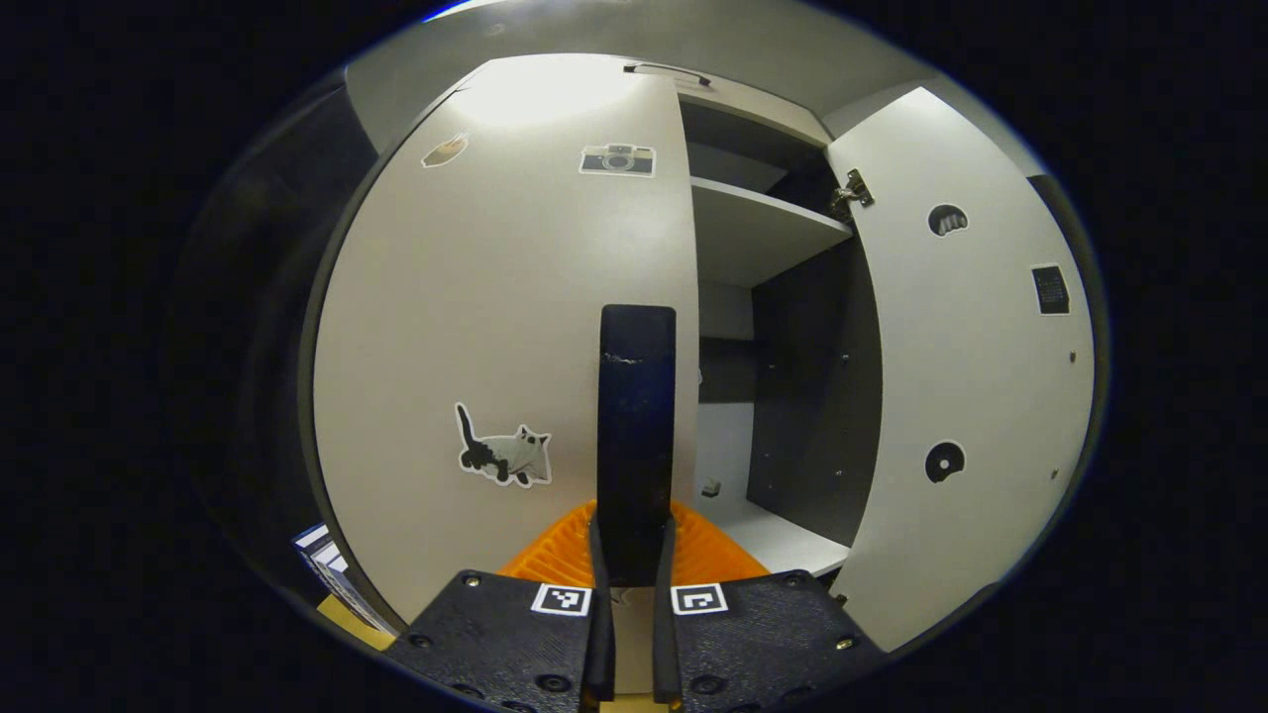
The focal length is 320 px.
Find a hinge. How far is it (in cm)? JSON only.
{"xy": [850, 190], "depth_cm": 25.1}
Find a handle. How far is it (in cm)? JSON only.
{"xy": [634, 416], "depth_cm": 13.0}
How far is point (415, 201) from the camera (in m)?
0.159
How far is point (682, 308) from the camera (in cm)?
17.9
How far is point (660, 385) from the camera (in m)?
0.130
